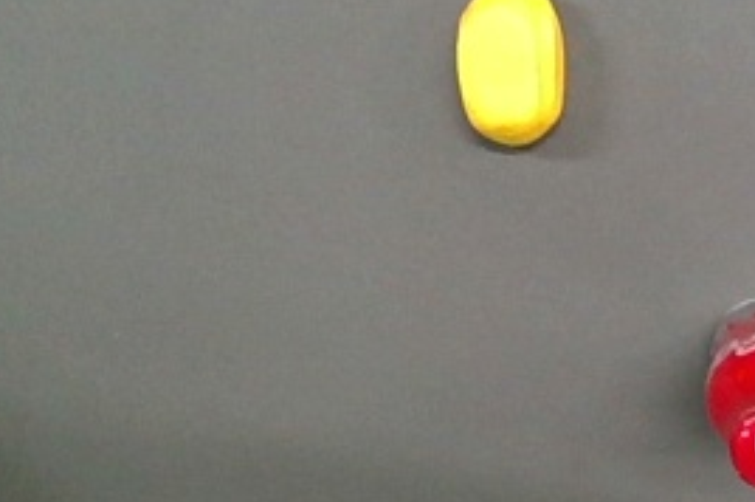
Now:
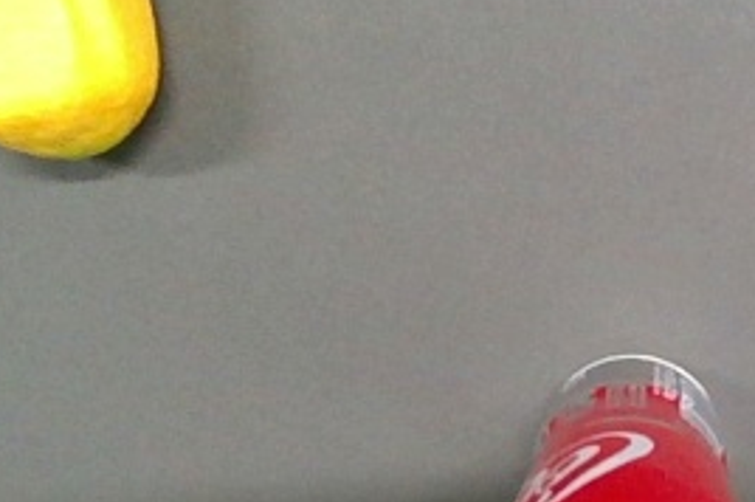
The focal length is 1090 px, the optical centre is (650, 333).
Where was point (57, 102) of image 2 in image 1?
[524, 122]
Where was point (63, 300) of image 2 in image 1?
[482, 213]
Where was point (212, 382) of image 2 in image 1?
[548, 270]
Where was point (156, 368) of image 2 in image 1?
[521, 257]
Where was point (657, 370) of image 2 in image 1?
out of view
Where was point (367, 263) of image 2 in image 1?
[643, 224]
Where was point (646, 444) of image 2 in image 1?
out of view
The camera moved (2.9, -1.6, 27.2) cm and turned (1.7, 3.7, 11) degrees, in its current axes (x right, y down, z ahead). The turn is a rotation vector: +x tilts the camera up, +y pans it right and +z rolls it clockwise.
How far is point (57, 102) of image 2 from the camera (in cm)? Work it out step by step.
Same point in image 1: (524, 122)
Lens distortion: small
With the camera's turn undone = (524, 122) rotated by (-1.7, -3.7, -11) degrees = (418, 188)
Shift in x = 418 − 57 = 361 px
Pixels from centre = 418 − 650 = -232 px
Depth = (focal length × move right − pixels from centre × move ahead) ÷ shift = (1090 × 2.9 − (-232) × 27.2) ÷ 361 = (3161 − (-6310.4)) ÷ 361 = 9471.4 ÷ 361 = 26.2 cm
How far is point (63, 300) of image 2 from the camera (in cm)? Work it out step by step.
Same point in image 1: (482, 213)
Lens distortion: small
With the camera's turn undone = (482, 213) rotated by (-1.7, -3.7, -11) degrees = (393, 285)
Shift in x = 393 − 63 = 330 px
Pixels from centre = 393 − 650 = -257 px
Depth = (focal length × move right − pixels from centre × move ahead) ÷ shift = (1090 × 2.9 − (-257) × 27.2) ÷ 330 = (3161 − (-6990.4)) ÷ 330 = 10151.4 ÷ 330 = 30.8 cm
